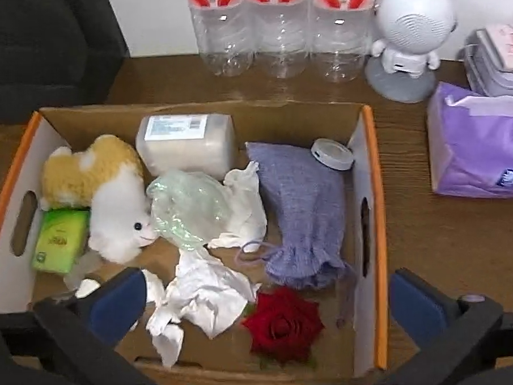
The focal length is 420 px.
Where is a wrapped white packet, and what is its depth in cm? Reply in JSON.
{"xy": [186, 143], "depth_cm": 35.4}
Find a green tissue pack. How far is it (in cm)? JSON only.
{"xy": [59, 231], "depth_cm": 36.0}
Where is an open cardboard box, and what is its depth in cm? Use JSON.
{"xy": [372, 174], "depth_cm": 32.1}
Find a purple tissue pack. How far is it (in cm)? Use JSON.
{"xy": [495, 152], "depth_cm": 33.5}
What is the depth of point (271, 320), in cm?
30.4
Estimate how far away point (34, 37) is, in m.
0.346
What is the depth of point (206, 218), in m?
0.326
